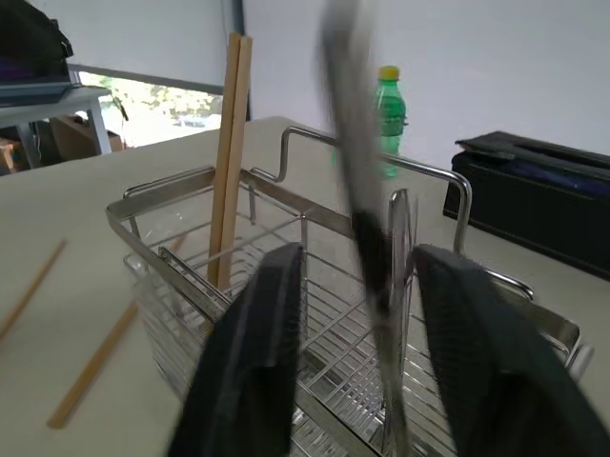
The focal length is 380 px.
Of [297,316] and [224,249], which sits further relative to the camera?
[224,249]

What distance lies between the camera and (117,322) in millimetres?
317

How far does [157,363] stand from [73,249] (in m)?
0.216

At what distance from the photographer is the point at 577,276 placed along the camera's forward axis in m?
0.379

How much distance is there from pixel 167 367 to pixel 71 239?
0.259 m

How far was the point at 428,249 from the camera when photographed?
0.291ft

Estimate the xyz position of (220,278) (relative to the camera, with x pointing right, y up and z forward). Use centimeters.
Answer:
(-5.0, -3.1, 23.5)

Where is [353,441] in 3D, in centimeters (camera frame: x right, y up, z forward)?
(1.4, -5.5, 9.7)

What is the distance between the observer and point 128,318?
0.320 meters

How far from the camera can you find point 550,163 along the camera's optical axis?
402 millimetres

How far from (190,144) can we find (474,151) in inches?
19.41

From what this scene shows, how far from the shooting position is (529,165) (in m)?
0.409

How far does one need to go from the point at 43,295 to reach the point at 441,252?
380 millimetres

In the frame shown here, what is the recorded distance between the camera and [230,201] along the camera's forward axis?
0.238 metres

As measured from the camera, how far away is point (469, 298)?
69 millimetres

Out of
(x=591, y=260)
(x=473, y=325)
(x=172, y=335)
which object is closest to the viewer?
(x=473, y=325)

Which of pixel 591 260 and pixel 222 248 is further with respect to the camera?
pixel 591 260

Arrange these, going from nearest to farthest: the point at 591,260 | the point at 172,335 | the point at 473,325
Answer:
the point at 473,325, the point at 172,335, the point at 591,260

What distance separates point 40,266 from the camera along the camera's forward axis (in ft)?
1.262

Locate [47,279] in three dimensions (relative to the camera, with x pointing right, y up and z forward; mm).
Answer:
(-249, -49, 366)

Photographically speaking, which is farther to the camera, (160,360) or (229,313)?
(160,360)

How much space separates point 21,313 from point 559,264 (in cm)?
52.9

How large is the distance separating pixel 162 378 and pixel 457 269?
250mm
